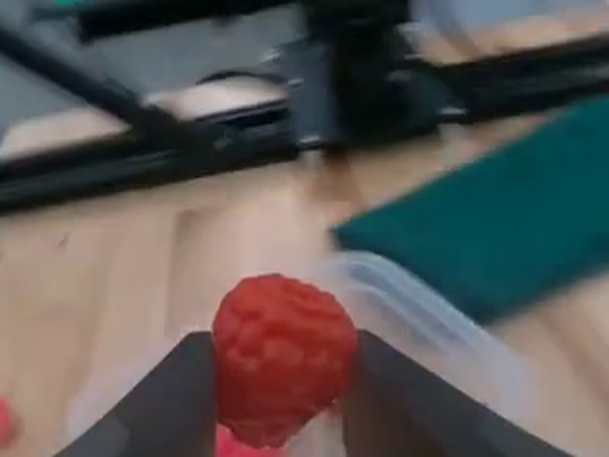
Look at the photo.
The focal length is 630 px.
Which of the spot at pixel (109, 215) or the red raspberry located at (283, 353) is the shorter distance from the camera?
red raspberry located at (283, 353)
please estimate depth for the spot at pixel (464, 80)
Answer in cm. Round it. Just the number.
54
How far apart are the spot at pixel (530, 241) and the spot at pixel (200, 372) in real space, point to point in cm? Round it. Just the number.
32
